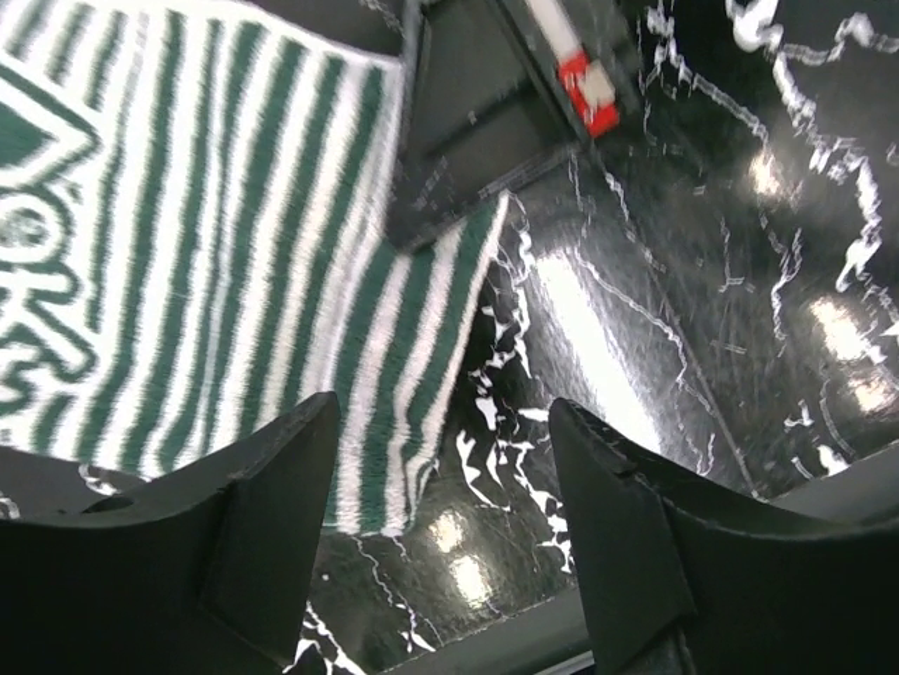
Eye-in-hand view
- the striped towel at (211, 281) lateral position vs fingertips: left 95 mm
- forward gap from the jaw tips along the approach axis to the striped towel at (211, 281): 78 mm
